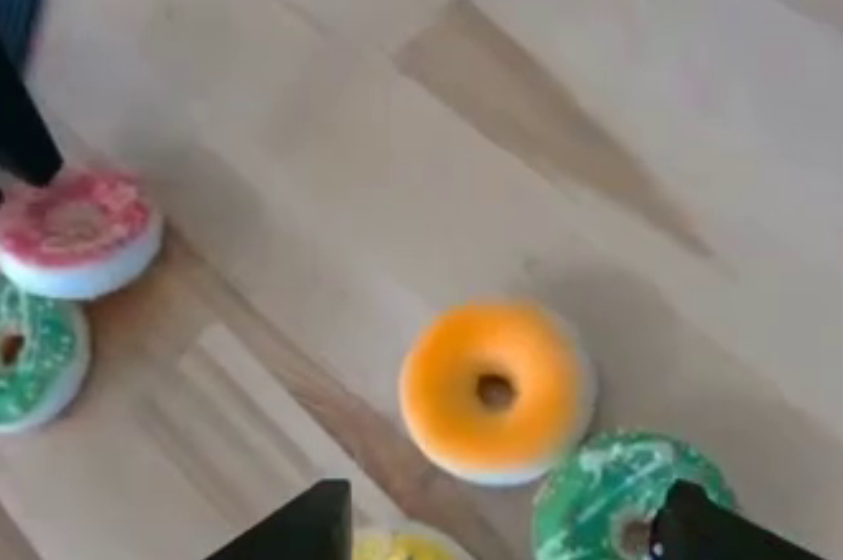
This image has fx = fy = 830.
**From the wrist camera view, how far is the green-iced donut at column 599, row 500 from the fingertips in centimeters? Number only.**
8.7

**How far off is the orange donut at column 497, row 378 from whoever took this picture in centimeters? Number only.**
21.2

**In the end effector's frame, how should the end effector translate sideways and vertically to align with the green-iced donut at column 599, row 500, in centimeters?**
right 2.7 / down 3.5

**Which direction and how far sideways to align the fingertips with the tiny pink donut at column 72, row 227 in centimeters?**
left 11.9

